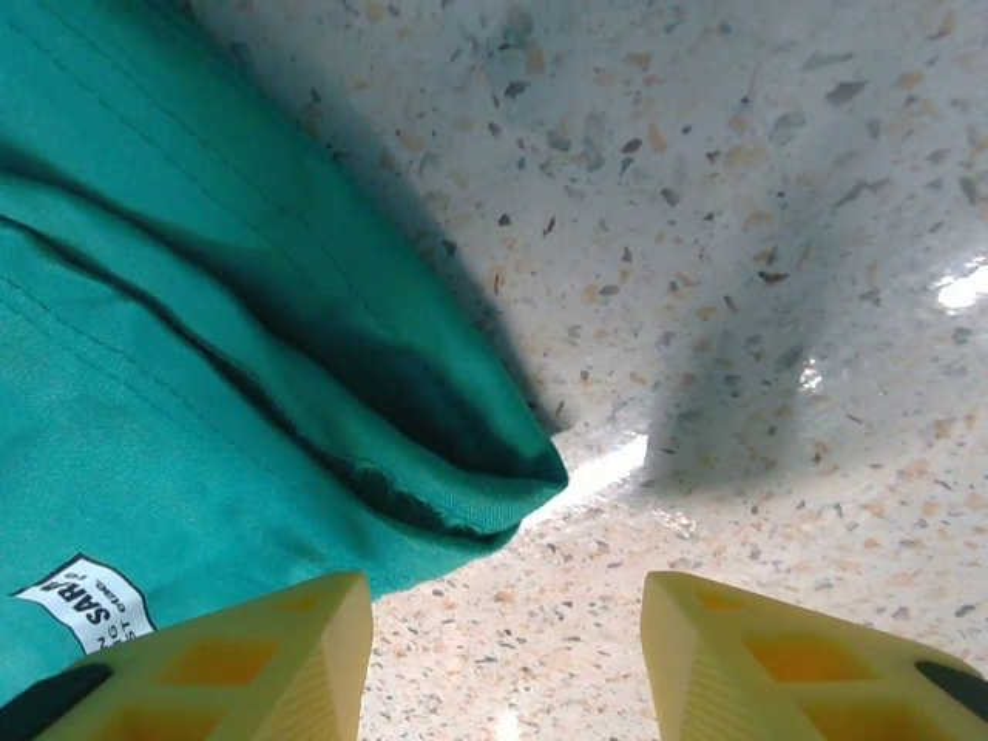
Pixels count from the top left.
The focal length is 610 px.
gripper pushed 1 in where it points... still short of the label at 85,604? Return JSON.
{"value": true}
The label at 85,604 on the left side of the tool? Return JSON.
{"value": true}
